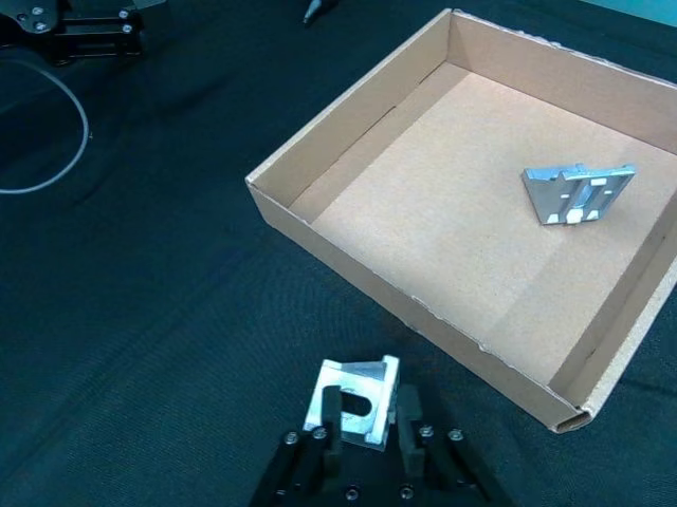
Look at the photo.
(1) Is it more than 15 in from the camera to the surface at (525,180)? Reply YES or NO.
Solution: NO
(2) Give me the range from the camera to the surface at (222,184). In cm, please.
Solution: The depth is 28.8 cm.
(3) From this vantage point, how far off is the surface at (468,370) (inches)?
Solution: Depth: 8.1 in.
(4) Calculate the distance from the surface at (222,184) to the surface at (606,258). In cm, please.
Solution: It's about 24.1 cm.
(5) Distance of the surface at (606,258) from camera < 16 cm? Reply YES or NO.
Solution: NO
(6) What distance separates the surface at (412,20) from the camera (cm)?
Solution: 36.4 cm, roughly.
